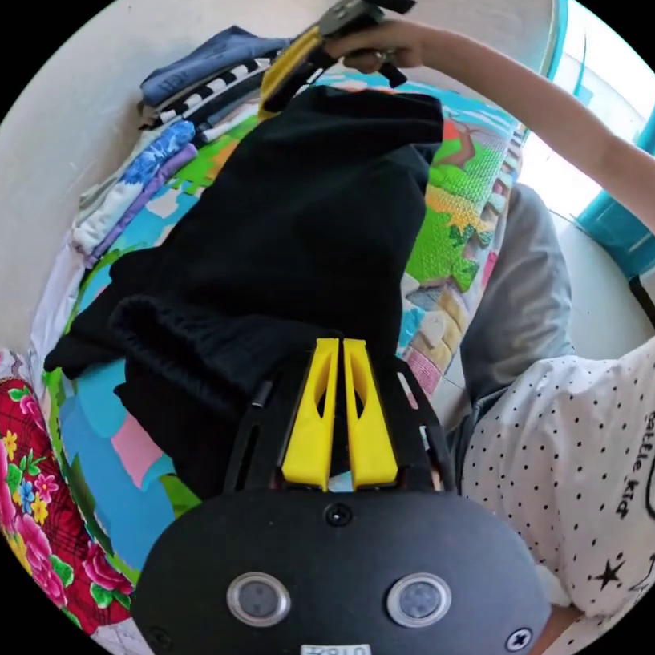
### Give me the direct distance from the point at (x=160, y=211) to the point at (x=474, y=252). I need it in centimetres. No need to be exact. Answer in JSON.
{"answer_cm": 50}

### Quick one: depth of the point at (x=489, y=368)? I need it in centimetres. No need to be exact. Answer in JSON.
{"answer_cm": 34}

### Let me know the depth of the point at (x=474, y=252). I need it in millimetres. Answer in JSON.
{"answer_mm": 203}

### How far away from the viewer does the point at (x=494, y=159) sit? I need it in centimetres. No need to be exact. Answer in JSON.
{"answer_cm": 23}

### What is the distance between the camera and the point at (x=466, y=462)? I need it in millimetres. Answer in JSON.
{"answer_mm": 256}

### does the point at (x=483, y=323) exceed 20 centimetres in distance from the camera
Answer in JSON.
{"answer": true}

